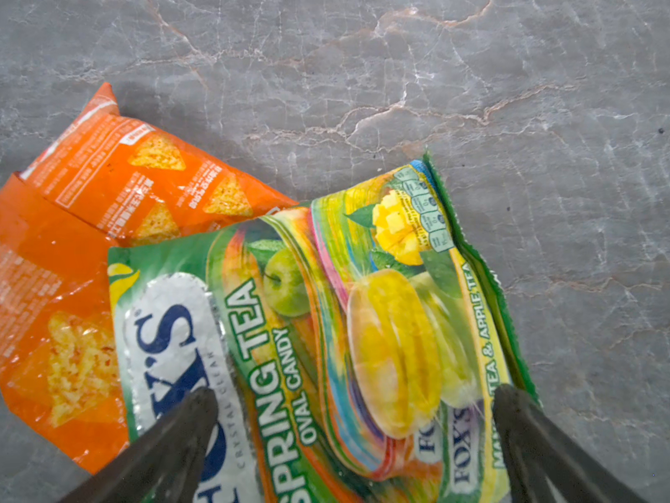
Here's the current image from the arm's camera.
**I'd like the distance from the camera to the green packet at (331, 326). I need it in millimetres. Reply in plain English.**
The depth is 102 millimeters.

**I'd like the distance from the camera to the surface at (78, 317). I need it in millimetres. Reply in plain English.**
The depth is 123 millimeters.

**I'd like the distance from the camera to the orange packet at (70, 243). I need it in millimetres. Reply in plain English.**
The depth is 123 millimeters.

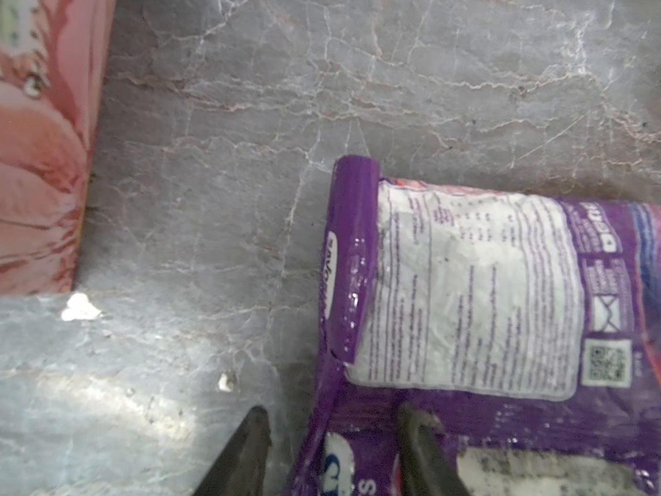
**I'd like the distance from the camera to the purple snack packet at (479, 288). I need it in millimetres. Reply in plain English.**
The depth is 80 millimeters.

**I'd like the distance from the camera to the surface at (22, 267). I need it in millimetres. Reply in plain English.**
The depth is 79 millimeters.

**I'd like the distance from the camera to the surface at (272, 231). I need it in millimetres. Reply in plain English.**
The depth is 111 millimeters.

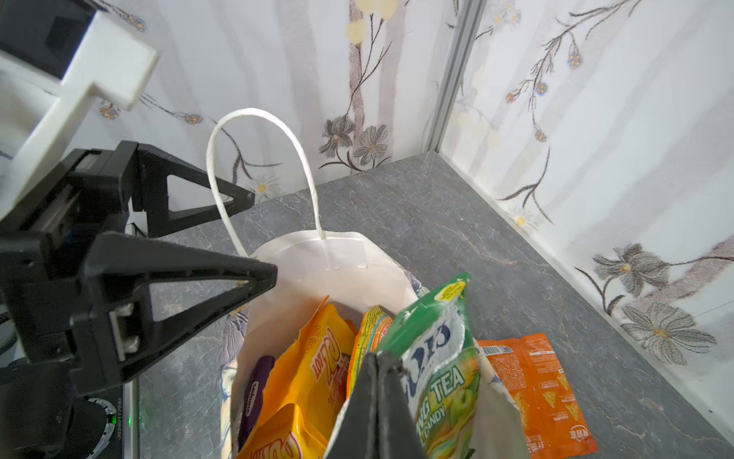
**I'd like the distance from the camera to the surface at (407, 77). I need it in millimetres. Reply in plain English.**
The depth is 594 millimeters.

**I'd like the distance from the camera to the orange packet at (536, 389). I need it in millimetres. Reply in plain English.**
The depth is 373 millimeters.

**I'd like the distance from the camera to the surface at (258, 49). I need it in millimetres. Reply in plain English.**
The depth is 416 millimeters.

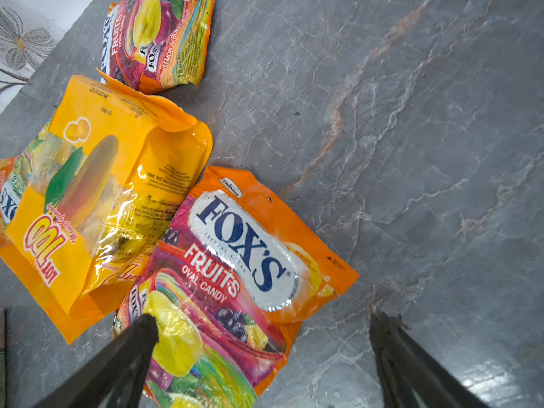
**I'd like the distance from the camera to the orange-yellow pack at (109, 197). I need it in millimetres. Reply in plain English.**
The depth is 158 millimeters.

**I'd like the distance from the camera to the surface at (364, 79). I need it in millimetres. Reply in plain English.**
The depth is 164 millimeters.

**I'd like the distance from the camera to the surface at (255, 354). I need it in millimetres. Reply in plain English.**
The depth is 137 millimeters.

